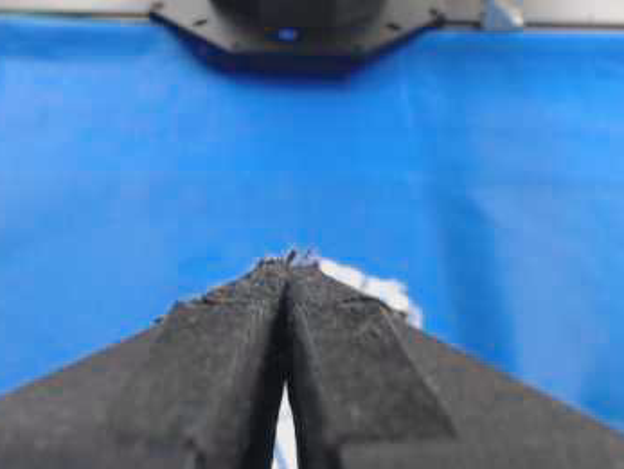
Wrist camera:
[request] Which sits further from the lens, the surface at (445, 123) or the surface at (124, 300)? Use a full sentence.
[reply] Of the surface at (124, 300) and the surface at (445, 123), the camera is farther from the surface at (445, 123).
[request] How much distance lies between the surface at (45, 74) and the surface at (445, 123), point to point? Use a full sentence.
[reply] distance from the surface at (45, 74) to the surface at (445, 123) is roughly 27.3 cm
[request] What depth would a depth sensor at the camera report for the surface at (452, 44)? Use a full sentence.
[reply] The estimated depth of the surface at (452, 44) from the camera is 82.5 cm.
